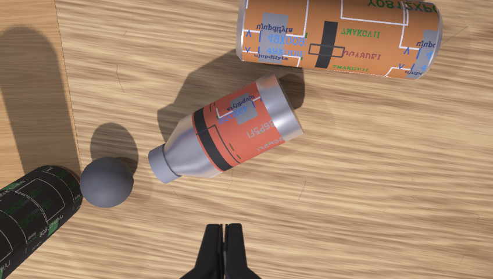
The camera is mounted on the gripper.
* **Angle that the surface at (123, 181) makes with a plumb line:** 26°
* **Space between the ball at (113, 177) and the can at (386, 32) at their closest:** 13.2cm
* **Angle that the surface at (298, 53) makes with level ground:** 36°
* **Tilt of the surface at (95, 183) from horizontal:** 21°
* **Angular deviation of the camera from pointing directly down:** 16°
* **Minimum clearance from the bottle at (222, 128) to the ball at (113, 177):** 2.8cm
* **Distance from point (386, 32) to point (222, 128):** 12.6cm
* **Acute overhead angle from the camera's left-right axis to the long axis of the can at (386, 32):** 6°
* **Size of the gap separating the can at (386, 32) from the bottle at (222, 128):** 0.5cm
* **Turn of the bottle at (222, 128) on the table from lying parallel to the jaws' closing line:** 26°
